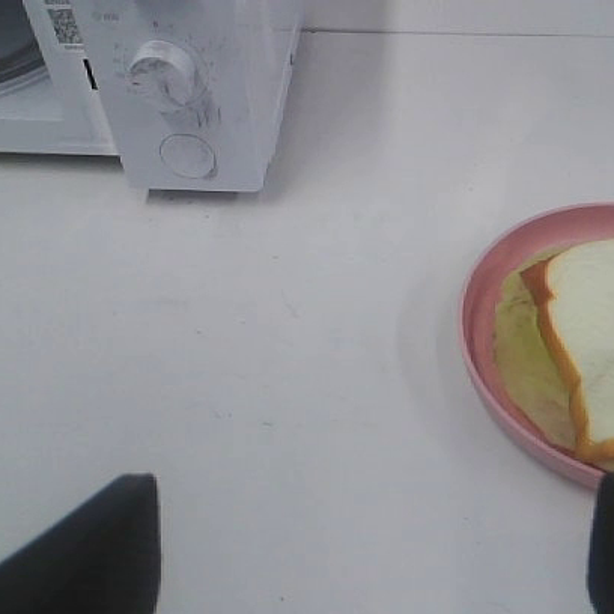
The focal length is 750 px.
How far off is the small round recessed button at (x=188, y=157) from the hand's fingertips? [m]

~0.423 metres

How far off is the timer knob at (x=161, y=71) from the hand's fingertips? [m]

~0.379 metres

